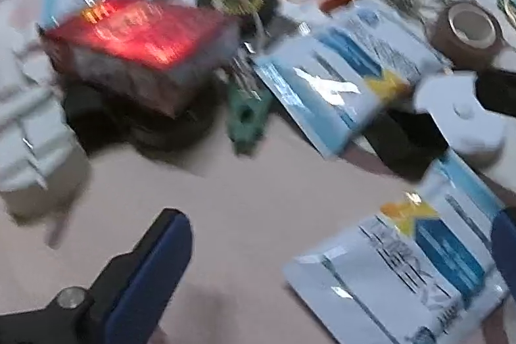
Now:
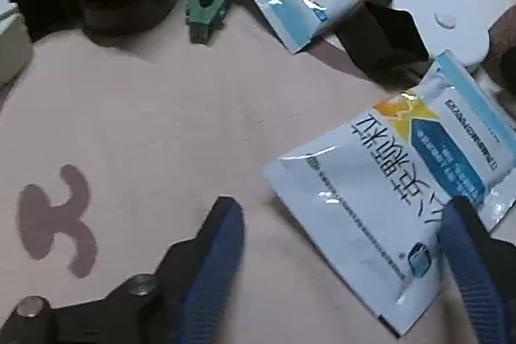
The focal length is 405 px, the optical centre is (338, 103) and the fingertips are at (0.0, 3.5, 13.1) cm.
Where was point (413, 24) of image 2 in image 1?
[432, 121]
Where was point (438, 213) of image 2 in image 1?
[440, 299]
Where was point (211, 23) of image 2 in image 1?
[253, 139]
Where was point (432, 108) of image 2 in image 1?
[433, 205]
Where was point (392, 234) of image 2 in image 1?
[399, 320]
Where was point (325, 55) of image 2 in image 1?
[356, 159]
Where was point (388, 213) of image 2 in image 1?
[395, 302]
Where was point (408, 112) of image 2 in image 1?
[411, 211]
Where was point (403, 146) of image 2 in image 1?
[406, 242]
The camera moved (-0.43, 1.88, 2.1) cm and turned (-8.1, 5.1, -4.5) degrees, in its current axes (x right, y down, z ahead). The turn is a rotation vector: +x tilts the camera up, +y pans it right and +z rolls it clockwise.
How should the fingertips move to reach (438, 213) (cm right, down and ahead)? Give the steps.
In image 1: (440, 299)
Lens distortion: too large to triangulate
Estimated depth ≈ 13.1 cm
Right of the camera ≈ 3.4 cm
Down from the camera ≈ 3.7 cm
Offset = (right, down, depth) − fingertips = (3.4, 3.7, 13.1) − (0.0, 3.5, 13.1) = (3.4, 0.2, 0.0) cm
Between the fingers? maybe
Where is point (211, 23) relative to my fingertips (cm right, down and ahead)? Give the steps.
In image 1: (253, 139)
Lens distortion: too large to triangulate
Estimated depth ≈ 15.4 cm
Right of the camera ≈ -5.1 cm
Down from the camera ≈ -3.2 cm
Offset = (right, down, depth) − fingertips = (-5.1, -3.2, 15.4) − (0.0, 3.5, 13.1) = (-5.1, -6.7, 2.3) cm
Between the fingers? no
